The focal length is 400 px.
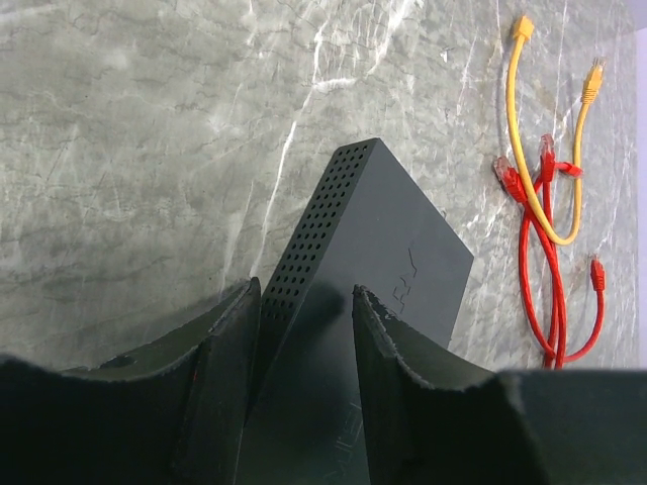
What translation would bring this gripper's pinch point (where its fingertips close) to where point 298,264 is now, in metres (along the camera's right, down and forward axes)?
(-0.003, -0.010, 0.003)

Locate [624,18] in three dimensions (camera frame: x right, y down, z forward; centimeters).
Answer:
(46.2, -34.6, 60.0)

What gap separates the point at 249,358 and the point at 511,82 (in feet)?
0.928

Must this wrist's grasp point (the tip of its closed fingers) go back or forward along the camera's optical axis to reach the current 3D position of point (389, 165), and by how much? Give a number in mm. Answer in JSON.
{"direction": "forward", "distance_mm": 22}

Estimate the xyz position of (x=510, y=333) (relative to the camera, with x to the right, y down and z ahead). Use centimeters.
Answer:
(14.9, 7.0, 31.1)

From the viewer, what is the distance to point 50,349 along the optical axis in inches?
4.37

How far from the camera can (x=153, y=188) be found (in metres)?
0.131

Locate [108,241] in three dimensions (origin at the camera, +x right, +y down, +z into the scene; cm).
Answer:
(-6.6, -0.1, 12.2)

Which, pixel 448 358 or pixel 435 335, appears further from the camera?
pixel 435 335

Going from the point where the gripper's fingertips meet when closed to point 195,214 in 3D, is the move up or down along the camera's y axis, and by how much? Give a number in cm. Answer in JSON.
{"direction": "up", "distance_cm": 2.8}

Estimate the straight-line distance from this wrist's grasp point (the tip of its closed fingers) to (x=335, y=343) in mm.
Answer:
22

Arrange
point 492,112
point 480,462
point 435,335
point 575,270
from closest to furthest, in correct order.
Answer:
point 480,462, point 435,335, point 492,112, point 575,270

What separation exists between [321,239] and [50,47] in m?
0.103

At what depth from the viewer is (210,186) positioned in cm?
14.5

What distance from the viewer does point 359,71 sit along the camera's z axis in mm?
199

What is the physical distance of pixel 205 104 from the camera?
14.4 centimetres

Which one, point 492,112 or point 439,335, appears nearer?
point 439,335

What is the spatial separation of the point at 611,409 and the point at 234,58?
0.519 feet

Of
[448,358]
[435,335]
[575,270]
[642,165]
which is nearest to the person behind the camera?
[448,358]

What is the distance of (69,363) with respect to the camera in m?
0.114

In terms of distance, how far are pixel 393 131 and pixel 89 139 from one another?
15.0 cm

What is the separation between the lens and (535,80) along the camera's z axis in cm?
35.6

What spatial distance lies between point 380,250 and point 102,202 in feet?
0.343

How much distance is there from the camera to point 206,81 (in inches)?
5.67

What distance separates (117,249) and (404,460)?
0.103 meters

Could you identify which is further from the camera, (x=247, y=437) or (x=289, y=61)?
(x=289, y=61)

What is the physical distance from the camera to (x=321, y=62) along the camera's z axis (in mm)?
182
